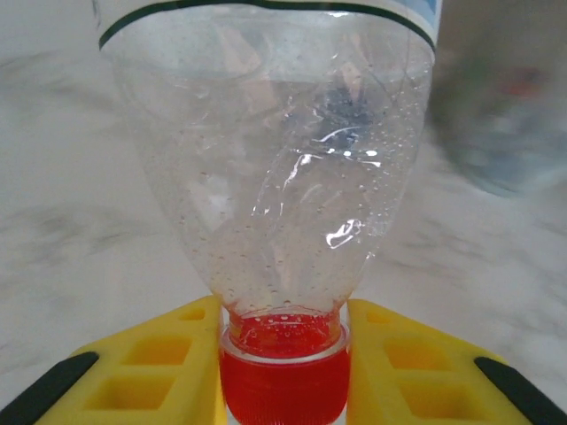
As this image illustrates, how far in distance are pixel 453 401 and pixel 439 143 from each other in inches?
18.93

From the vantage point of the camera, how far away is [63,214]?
0.872 ft

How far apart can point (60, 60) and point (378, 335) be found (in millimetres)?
371

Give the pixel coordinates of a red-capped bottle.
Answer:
[266,177]

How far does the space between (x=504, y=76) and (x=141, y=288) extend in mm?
439

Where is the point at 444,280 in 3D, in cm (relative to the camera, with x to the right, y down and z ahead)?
(18.3, 7.8, 39.0)

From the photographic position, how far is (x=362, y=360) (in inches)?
2.66

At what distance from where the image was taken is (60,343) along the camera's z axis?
0.763 ft

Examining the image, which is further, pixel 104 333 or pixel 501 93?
pixel 501 93

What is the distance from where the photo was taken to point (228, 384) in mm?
77

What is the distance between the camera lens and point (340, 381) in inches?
3.07

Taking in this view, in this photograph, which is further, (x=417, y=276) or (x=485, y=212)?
(x=485, y=212)

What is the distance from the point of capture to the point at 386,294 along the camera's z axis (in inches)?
13.85

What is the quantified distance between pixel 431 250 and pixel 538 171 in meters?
0.19

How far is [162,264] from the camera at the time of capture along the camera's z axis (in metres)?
0.28

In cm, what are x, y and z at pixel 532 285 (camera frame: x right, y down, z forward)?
(32.6, 9.7, 44.6)

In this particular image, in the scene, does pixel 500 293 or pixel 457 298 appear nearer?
pixel 457 298

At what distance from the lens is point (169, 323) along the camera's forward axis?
7.7 cm
